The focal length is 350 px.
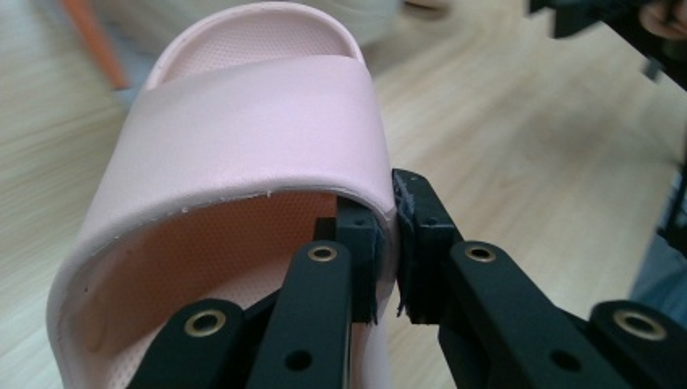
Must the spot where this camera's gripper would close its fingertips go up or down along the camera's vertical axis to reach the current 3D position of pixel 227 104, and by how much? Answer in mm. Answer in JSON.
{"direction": "up", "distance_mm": 30}

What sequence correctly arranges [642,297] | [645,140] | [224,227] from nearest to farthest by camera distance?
1. [224,227]
2. [642,297]
3. [645,140]

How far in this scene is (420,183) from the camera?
0.335 feet

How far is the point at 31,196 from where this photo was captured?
18.2 centimetres

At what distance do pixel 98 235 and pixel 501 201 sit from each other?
264 millimetres

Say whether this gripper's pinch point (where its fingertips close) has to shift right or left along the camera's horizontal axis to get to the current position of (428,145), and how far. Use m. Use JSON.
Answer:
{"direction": "right", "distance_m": 0.058}

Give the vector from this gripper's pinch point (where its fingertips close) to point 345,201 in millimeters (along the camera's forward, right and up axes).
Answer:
(-24, -10, 5)

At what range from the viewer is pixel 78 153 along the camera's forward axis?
0.199 m

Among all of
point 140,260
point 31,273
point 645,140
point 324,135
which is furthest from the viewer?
point 645,140

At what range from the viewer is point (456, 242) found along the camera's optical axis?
8.0 centimetres

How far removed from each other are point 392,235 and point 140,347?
87 millimetres

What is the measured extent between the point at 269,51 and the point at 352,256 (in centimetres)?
12.0

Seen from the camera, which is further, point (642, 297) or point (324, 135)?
point (642, 297)

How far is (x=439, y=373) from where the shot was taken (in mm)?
202

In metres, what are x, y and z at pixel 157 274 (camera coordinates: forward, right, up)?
(0.124, -0.065, -0.029)

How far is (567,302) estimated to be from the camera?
9.86 inches

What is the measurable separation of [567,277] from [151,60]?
1.086 feet

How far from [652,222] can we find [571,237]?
0.346 feet

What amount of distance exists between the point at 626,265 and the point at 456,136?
0.173 metres

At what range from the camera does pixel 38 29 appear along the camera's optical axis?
0.739ft

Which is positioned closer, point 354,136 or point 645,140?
point 354,136

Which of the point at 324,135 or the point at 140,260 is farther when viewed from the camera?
the point at 140,260

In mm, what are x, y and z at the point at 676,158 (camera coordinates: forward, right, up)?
(373, 358, 38)

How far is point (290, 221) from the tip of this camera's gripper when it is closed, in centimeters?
4.9

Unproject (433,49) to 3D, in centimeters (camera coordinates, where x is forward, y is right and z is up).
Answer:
(33.1, 8.7, 13.7)

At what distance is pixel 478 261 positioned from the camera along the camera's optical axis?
7.1cm

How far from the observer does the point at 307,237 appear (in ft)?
0.494
